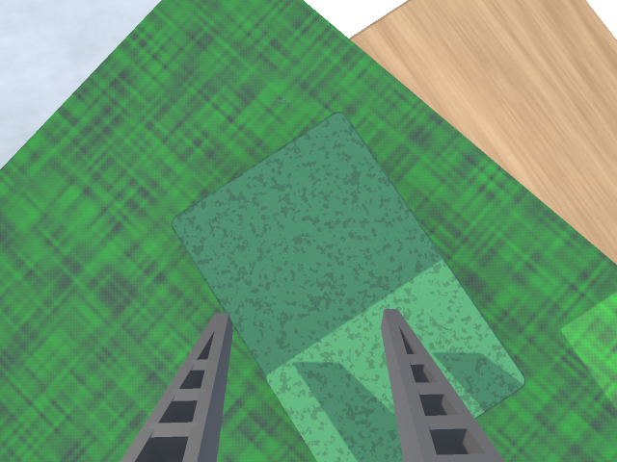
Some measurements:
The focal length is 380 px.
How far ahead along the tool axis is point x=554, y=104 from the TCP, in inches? approximately 3.2 in
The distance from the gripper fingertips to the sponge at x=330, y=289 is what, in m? approximately 0.017 m
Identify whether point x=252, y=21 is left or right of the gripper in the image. left
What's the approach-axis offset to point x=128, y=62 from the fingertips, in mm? approximately 102 mm
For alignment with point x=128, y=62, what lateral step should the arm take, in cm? left 7.4 cm
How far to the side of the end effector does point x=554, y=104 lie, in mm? right 103 mm
